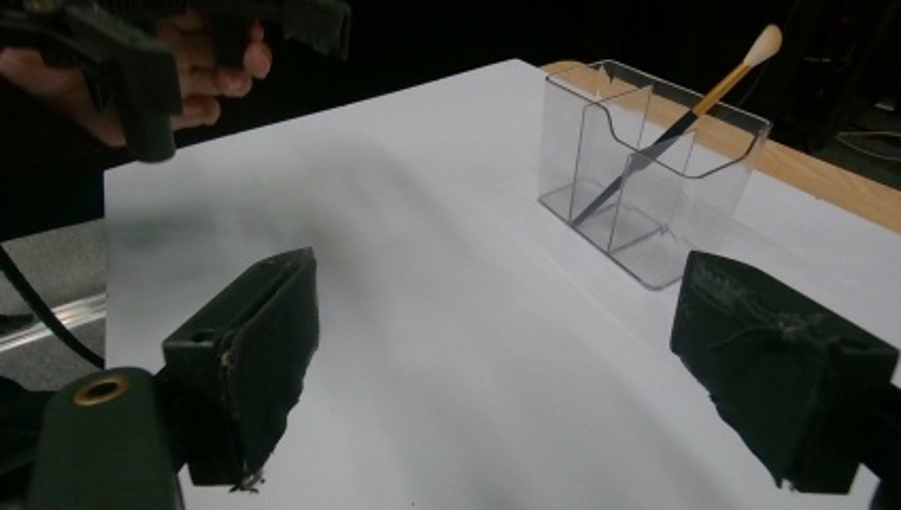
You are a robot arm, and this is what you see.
Planning a pinch grasp: is the holder narrower than the 300 millimeters finger gap?
[A] No
[B] Yes
[B]
How far is the holder from where the picture was taken?
[A] 347 millimeters
[B] 247 millimeters
[B]
